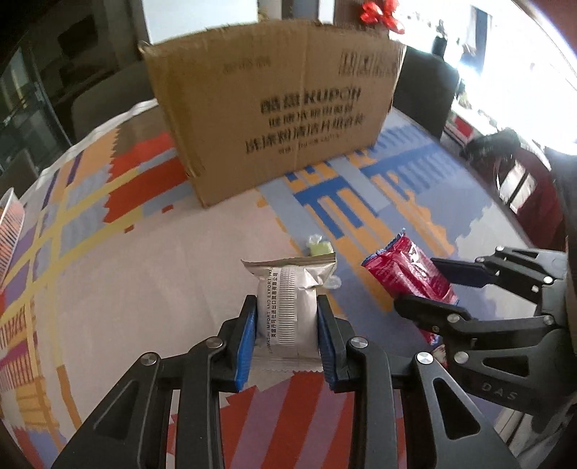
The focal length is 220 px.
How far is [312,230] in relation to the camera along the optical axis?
0.636ft

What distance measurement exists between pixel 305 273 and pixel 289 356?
0.04 meters

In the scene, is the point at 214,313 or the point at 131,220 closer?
the point at 214,313

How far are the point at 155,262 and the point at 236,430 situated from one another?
0.16m

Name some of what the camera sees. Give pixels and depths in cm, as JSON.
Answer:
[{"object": "colourful tablecloth", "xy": [109, 271], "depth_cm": 17.1}, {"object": "red bag", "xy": [408, 274], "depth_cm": 13.3}, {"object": "silver snack packet", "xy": [289, 292], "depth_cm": 10.5}]

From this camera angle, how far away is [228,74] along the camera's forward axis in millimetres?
106

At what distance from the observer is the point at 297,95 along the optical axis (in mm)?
145

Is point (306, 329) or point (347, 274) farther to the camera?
point (347, 274)

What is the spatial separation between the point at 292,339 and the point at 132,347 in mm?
143

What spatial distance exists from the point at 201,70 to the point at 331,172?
0.561 feet

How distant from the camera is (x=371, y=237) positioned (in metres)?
0.19

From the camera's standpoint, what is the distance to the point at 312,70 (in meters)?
0.13

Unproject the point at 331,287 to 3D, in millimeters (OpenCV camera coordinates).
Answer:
(35, 32, 165)

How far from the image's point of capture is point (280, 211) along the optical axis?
0.669 ft

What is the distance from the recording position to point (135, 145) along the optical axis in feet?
0.92

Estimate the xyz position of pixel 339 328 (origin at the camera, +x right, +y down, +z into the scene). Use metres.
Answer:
(0.024, 0.037, 0.091)

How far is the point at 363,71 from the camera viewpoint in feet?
0.47

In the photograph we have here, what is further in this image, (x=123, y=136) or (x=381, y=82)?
(x=123, y=136)
